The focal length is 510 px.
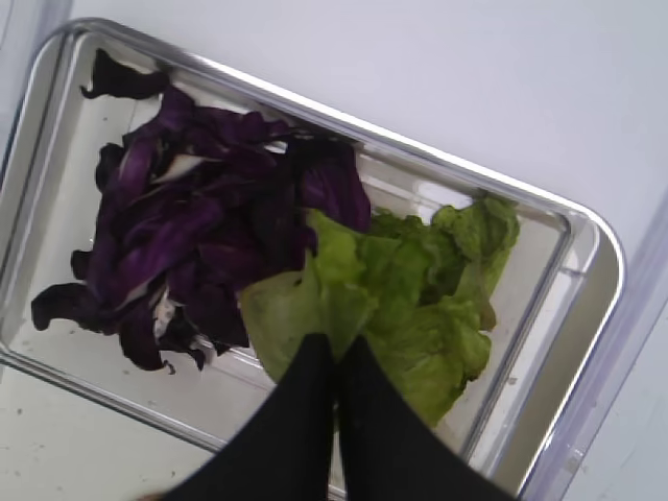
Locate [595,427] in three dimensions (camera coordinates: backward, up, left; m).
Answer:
(-0.236, -0.088, -0.118)

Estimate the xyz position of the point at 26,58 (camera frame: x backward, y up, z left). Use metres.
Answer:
(-0.236, 0.081, 0.143)

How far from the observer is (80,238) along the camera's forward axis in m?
0.246

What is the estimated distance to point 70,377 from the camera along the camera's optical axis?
0.256 metres

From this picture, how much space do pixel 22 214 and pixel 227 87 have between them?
0.118 metres

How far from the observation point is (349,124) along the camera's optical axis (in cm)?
20.8

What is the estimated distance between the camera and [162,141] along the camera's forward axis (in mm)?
216

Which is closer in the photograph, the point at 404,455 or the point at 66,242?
the point at 404,455

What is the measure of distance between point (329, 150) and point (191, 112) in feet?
0.206

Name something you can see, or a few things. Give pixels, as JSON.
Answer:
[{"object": "crinkly light-green lettuce leaf", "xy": [418, 297]}]

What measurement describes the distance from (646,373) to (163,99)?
0.806ft

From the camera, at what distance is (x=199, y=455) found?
255 millimetres

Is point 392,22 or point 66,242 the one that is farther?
point 66,242

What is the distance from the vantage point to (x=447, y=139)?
224mm

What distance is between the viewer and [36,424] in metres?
0.261

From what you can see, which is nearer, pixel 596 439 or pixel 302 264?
pixel 302 264

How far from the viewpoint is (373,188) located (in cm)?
22.7

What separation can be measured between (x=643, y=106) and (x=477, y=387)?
0.141m
